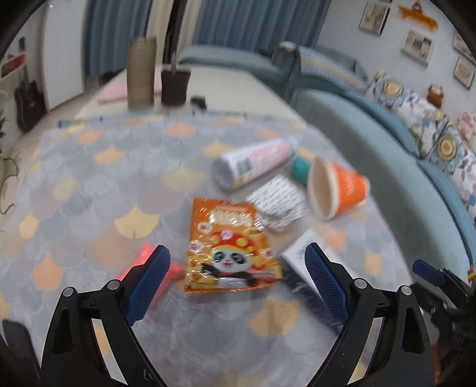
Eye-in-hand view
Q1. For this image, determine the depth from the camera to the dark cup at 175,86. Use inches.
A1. 14.2in

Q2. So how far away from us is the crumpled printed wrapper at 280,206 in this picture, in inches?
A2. 9.5in

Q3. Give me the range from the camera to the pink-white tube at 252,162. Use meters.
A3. 0.239m

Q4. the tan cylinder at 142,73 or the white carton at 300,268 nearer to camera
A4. the white carton

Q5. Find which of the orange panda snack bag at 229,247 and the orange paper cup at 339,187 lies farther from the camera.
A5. the orange paper cup

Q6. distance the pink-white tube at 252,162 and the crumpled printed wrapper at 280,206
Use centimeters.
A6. 6.9cm

